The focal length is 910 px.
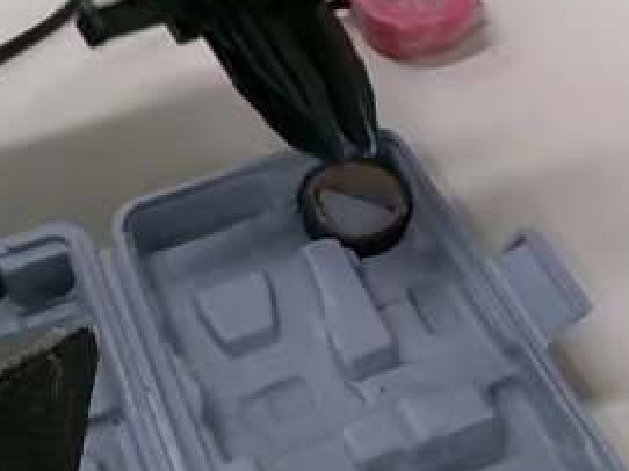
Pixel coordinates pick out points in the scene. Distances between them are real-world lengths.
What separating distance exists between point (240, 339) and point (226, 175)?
0.068 m

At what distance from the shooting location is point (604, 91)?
40.5 centimetres

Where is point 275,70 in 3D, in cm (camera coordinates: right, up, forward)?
(-1.3, 5.5, 30.7)

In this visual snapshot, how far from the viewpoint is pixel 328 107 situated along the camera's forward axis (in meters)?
0.312

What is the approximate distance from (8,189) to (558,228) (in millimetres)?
223

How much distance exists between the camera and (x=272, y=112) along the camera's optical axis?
320mm

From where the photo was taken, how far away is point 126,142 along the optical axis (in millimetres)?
395

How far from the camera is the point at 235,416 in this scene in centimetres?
30.3

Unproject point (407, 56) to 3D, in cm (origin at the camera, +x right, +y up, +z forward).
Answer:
(4.3, 8.2, 42.3)

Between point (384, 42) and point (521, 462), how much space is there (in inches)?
8.34

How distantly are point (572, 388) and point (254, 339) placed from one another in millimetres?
111

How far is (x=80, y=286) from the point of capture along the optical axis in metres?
0.329

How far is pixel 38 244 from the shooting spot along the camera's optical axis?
335mm

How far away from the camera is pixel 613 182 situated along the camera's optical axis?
0.370m

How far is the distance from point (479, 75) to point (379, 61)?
0.046 meters

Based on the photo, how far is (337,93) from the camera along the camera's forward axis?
1.025ft

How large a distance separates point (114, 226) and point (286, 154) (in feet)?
0.233

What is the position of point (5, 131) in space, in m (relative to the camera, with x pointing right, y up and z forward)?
(-0.135, 0.046, 0.403)
